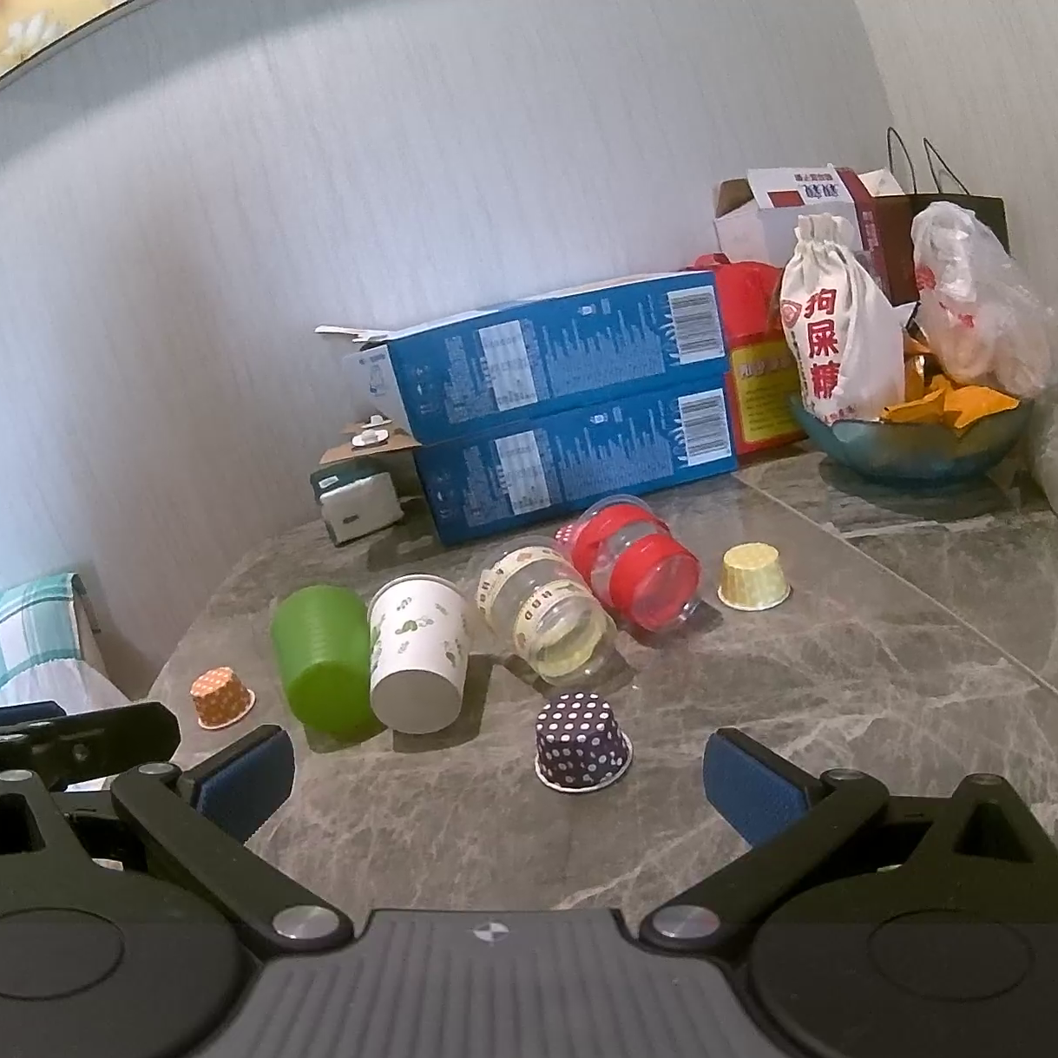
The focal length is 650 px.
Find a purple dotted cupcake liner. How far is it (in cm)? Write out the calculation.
Location: (581, 743)
Edge pixels: (584, 692), (584, 793)
Apparent size = 793 - 692 = 101 px
Real size ≈ 4.9 cm
Distance = focal length * real size / apparent size = 650 * 4.9 / 101 = 31.5 cm
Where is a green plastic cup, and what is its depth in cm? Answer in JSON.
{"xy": [325, 660], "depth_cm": 36.6}
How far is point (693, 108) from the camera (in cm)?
67.3
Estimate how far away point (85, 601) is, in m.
0.80
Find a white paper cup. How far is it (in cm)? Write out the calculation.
Location: (420, 660)
Edge pixels: (370, 655), (469, 653)
Apparent size = sqrt((469 - 370)^2 + (655 - 653)^2) = 99 px
Real size ≈ 5.6 cm
Distance = focal length * real size / apparent size = 650 * 5.6 / 99 = 36.8 cm
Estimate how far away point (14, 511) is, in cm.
75.9
